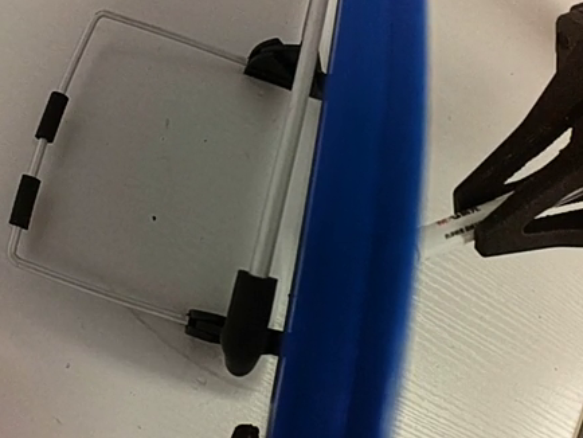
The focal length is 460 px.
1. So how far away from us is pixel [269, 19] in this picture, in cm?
29.0 centimetres
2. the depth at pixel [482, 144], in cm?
31.8 centimetres
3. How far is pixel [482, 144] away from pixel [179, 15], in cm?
23.4 centimetres
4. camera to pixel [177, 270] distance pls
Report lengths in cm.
23.3 centimetres
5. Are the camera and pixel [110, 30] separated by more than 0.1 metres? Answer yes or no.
yes
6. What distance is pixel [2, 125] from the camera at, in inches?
8.7 inches
